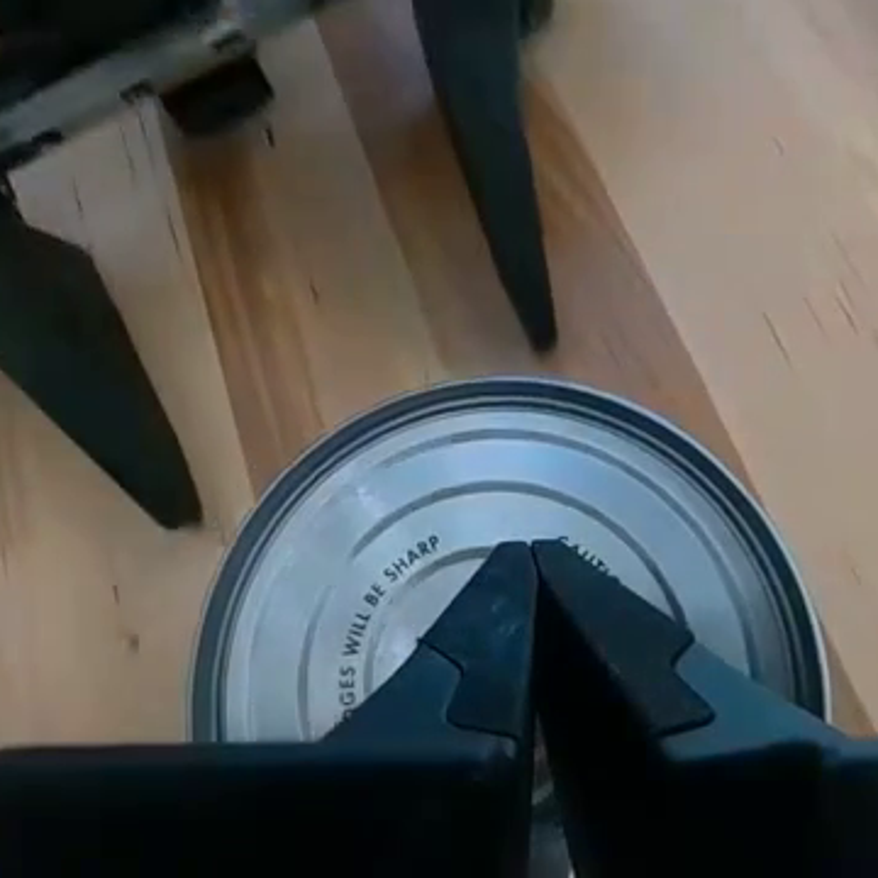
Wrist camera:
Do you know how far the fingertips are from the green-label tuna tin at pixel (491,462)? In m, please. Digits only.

0.028

